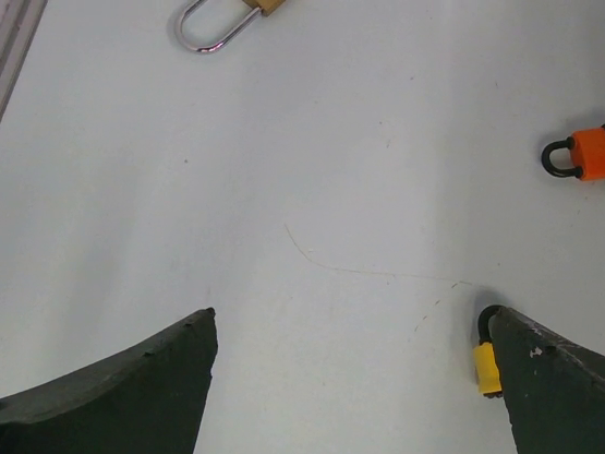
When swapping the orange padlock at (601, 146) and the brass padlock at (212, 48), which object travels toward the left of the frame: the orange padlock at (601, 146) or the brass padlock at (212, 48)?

the orange padlock

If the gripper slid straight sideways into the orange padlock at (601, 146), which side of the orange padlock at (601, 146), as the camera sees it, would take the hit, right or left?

left

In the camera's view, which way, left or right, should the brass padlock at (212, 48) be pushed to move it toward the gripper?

right

